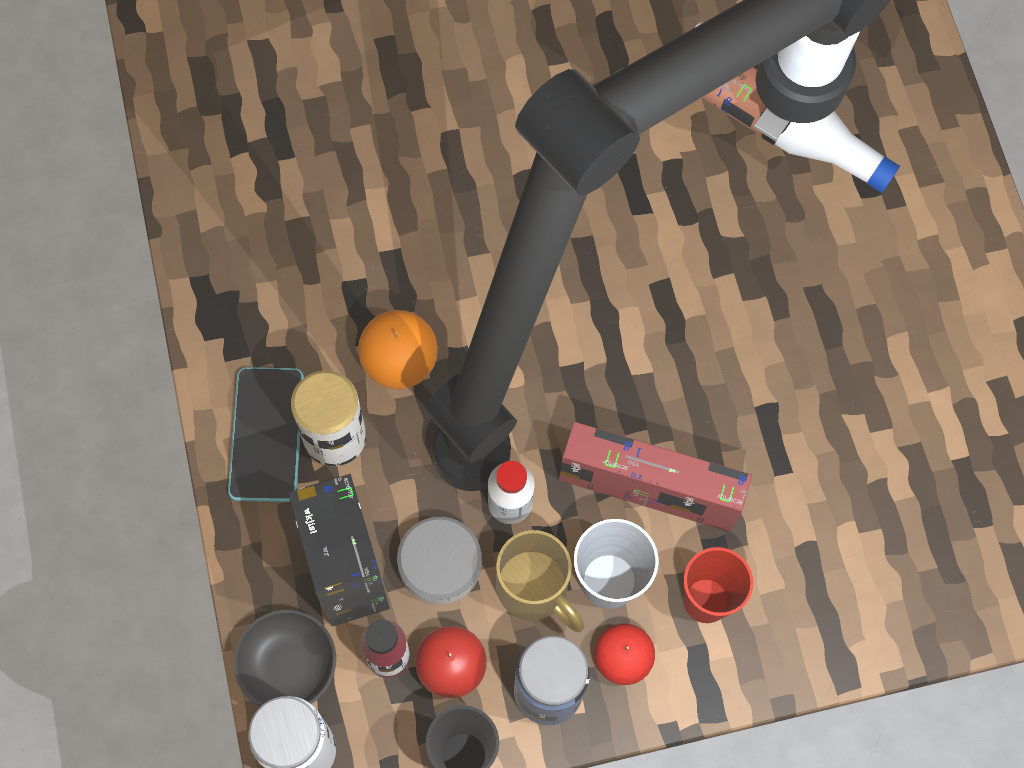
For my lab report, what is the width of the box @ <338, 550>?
0.2 feet
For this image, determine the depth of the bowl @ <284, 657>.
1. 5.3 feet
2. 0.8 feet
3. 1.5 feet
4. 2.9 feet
1
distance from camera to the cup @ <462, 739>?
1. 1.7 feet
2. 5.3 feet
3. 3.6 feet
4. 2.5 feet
2
